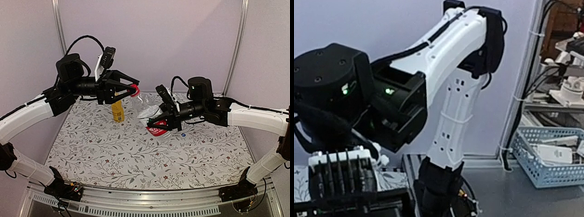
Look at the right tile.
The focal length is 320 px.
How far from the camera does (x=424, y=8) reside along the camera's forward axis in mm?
699

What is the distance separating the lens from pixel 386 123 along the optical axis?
0.986ft

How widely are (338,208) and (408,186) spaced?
56.3 centimetres

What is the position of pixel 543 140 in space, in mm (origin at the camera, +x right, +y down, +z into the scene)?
(337, 103, 983)

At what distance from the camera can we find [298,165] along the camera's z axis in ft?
2.416

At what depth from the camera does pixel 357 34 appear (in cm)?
69.0

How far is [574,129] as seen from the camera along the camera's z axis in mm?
1035

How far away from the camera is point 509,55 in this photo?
0.801 meters

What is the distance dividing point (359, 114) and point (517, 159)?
0.750 metres

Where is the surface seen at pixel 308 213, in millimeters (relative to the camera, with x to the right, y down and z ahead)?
(-90, 76, 203)

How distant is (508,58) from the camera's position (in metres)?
0.805

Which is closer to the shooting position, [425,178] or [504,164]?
[425,178]

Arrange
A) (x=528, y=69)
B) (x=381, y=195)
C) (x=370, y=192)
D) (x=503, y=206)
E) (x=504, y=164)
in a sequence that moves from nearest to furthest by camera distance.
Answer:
(x=370, y=192) → (x=381, y=195) → (x=503, y=206) → (x=528, y=69) → (x=504, y=164)

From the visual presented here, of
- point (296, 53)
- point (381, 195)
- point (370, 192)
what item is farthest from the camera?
point (296, 53)

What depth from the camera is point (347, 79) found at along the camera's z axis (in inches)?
8.93

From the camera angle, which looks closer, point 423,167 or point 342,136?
point 342,136

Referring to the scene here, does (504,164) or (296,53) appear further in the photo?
(504,164)

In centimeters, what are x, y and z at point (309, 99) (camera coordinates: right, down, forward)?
(-9.4, -0.6, 21.7)

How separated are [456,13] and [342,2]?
327mm

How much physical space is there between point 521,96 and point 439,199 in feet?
1.231

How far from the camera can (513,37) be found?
2.561ft

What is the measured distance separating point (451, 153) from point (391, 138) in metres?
0.291

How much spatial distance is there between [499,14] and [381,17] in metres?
0.324
